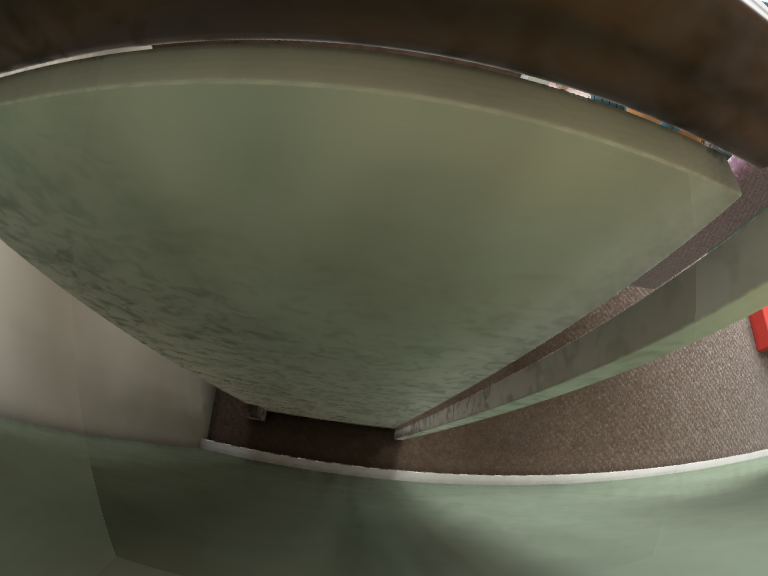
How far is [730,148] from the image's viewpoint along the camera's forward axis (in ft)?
0.482

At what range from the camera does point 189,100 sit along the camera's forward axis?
142 mm

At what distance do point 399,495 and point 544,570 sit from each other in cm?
68.6

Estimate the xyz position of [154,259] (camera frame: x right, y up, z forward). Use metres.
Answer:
(-0.193, 0.024, 0.295)

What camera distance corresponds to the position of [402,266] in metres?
0.264

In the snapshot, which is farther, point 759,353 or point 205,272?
point 759,353

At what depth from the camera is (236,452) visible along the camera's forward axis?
1.450m

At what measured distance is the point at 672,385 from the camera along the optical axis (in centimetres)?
179.5

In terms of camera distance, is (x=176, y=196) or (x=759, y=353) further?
(x=759, y=353)

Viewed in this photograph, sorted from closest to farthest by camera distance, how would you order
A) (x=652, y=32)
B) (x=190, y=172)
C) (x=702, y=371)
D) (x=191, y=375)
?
(x=652, y=32) → (x=190, y=172) → (x=191, y=375) → (x=702, y=371)

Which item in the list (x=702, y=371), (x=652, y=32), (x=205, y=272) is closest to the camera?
(x=652, y=32)

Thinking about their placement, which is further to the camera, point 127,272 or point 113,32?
point 127,272

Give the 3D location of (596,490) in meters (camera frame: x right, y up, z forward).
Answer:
(0.686, -0.653, 1.039)

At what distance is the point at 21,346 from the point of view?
1.638ft

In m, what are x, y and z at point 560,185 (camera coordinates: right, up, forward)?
(0.083, 0.048, 0.170)

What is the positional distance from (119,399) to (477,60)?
3.570 ft

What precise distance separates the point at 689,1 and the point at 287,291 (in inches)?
12.88

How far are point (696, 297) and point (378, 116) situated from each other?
0.201 metres

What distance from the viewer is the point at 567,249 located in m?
0.220

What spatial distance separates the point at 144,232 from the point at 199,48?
0.523 feet

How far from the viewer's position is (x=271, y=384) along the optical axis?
0.843 metres

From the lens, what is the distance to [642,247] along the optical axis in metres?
0.204

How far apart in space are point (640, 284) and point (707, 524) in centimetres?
60.5
